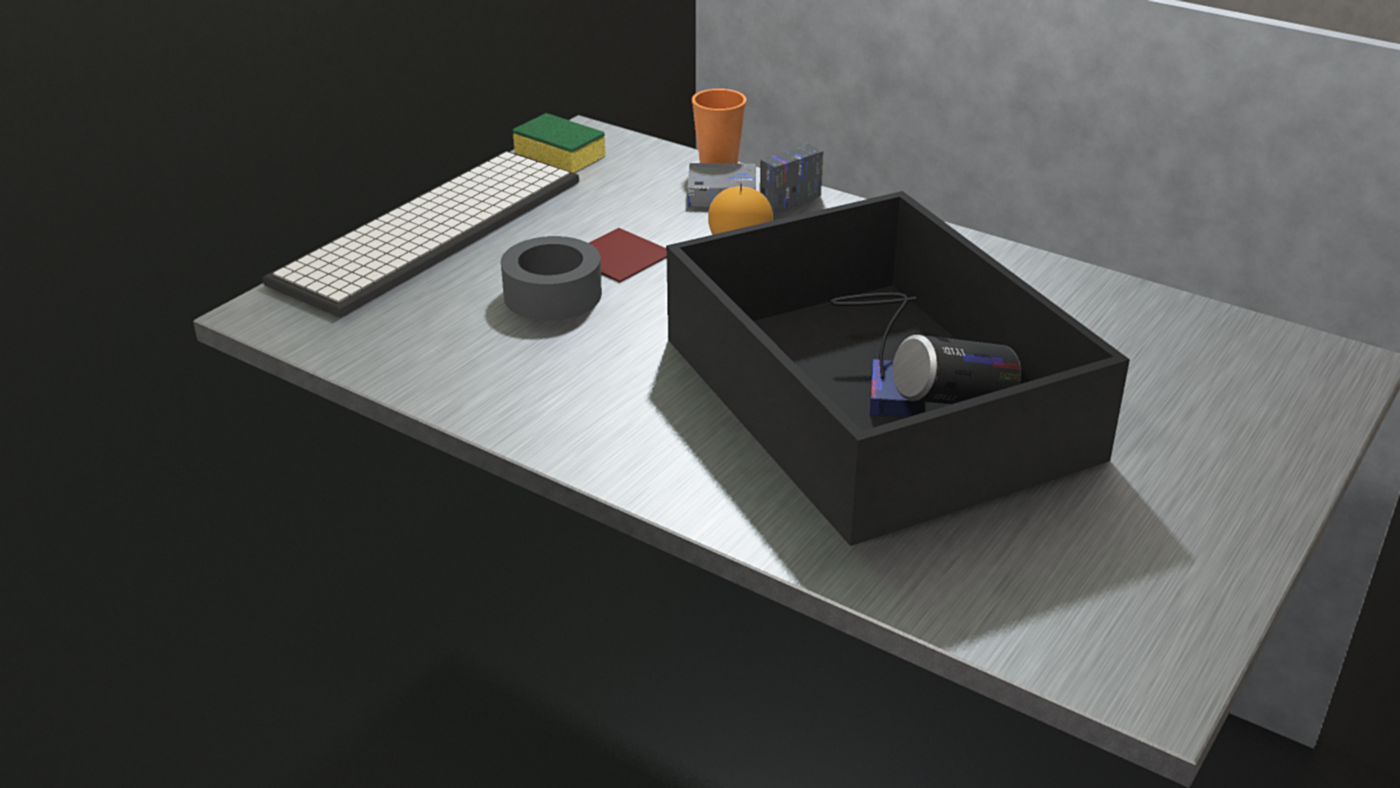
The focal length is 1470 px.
The keyboard near (419, 233) appears at a camera distance of 183 centimeters.
The real-world distance between the point at (343, 271) and the sponge near (559, 142) is approximately 40 centimeters.
The distance from the point at (647, 258) to the box near (717, 180) is 19 centimeters.
The point at (1384, 37) has a depth from the camera of 424 centimeters.
